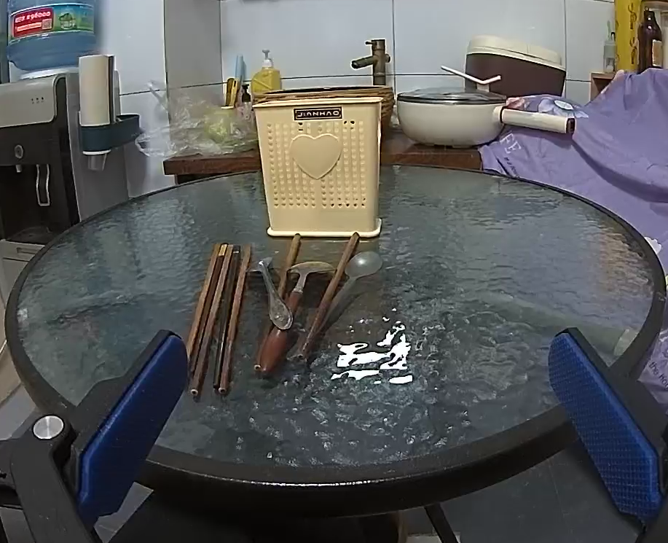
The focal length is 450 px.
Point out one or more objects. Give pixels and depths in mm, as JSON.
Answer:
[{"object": "chopsticks", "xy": [220, 315], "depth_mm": 364}, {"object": "tabletop", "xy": [513, 242], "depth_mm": 483}]

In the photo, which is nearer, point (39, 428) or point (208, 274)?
point (39, 428)

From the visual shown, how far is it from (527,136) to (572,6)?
698 mm

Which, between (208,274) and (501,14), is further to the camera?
(501,14)

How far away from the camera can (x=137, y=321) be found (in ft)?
1.190

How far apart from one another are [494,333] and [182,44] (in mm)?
1175

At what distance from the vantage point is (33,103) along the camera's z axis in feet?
2.703

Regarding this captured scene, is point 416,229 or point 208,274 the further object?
point 416,229

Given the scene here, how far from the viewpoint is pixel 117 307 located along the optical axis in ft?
1.257

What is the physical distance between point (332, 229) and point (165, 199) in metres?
0.360

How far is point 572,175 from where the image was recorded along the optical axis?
2.812 ft

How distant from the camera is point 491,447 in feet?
0.708

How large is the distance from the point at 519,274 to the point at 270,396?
10.44 inches

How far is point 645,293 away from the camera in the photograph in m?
0.339

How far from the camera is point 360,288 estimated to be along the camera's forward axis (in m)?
0.402

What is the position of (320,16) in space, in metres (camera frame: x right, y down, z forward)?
(-0.056, -0.824, 1.295)

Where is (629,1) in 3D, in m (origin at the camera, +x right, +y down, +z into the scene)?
(0.901, -0.789, 0.959)

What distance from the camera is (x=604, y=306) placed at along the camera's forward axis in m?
0.333
